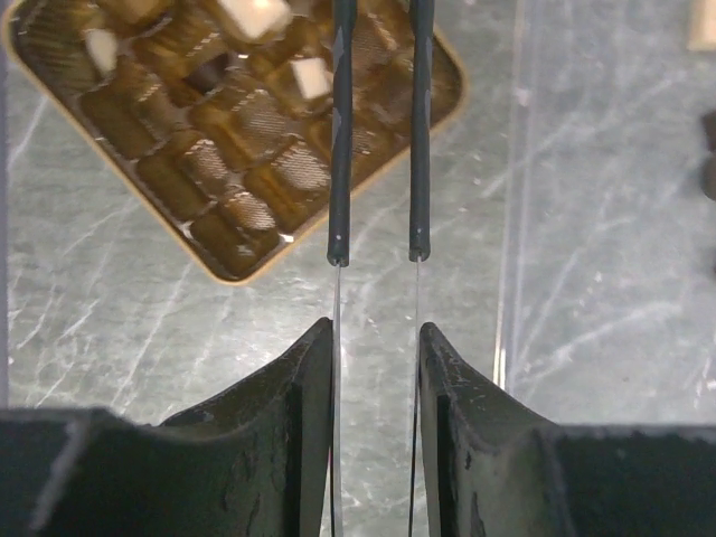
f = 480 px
Relative to the spot at pixel x=384, y=30, how far back does the spot at pixel x=651, y=335 sit? Measure in m. Roughly is fine. Format: JSON
=> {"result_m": 0.05}
Assess if the spot at pixel x=326, y=75 is at a larger distance from the camera than the spot at pixel x=339, y=446. Format: JSON
=> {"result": false}
Straight-line distance, the spot at pixel x=339, y=224 to the spot at pixel x=384, y=30? Measure in m. Roughly is fine. Format: JSON
=> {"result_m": 0.20}
